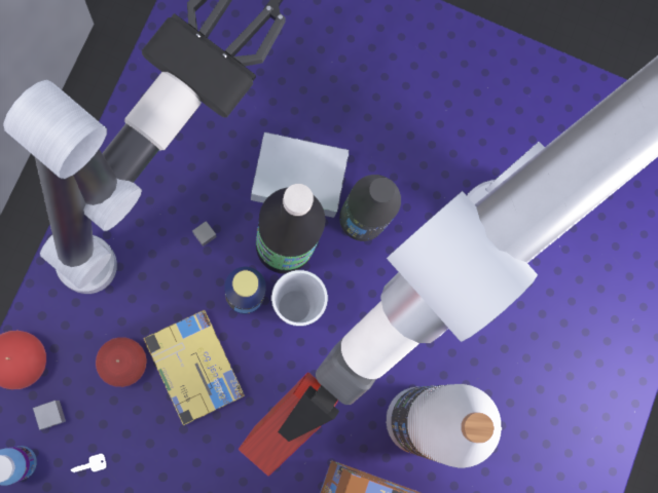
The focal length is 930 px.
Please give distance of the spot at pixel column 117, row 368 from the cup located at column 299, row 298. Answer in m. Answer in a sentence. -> distance from the spot at pixel column 117, row 368 to the cup located at column 299, row 298 is roughly 0.25 meters
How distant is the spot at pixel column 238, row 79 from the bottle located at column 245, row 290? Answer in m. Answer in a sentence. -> Measured in 3D, the distance from the bottle located at column 245, row 290 to the spot at pixel column 238, row 79 is 0.27 meters.
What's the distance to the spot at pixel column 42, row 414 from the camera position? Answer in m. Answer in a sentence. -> Relative to the camera, the spot at pixel column 42, row 414 sits at a depth of 1.15 meters.
